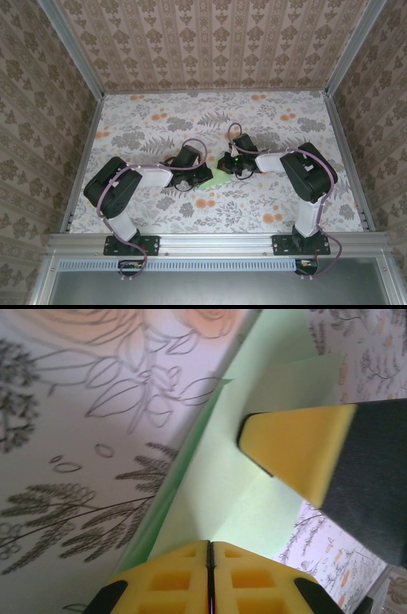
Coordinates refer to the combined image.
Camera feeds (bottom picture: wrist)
lateral and vertical gripper move to the paper seen at [216, 493]:
right by 0.3 centimeters / up by 1.5 centimeters
viewer distance to the paper seen at [216, 493]:
10.3 centimeters
